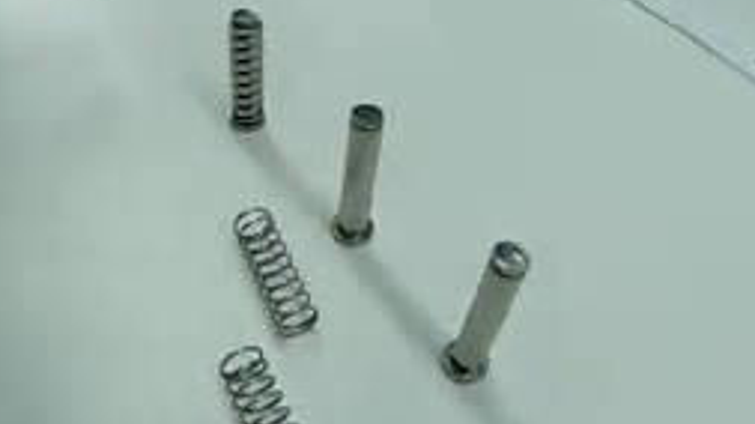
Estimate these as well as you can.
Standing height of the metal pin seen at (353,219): 58mm
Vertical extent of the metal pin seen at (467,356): 58mm
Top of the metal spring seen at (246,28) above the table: 56mm
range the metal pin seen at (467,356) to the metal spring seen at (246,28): 162mm
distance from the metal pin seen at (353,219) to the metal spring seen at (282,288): 39mm
